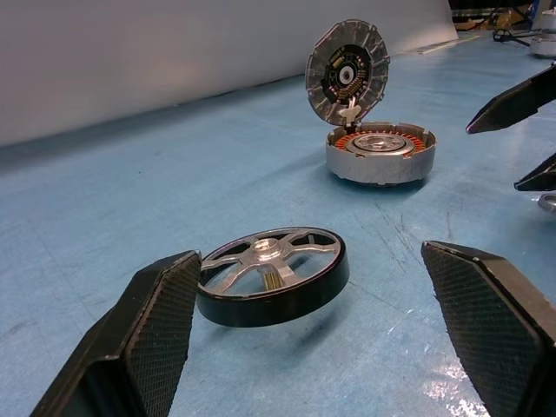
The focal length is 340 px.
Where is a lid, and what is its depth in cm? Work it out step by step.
Pixel: (348, 61)
Endpoints: (339, 125), (354, 20)
Span in the image = √((354 − 339)² + (125 − 20)²) = 106 px
Actual span ≈ 8.7 cm
Depth = focal length × actual span / span in the image = 340 × 8.7 / 106 = 27.9 cm
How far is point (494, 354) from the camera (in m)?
0.072
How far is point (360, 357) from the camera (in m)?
0.154
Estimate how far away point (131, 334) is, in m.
0.065
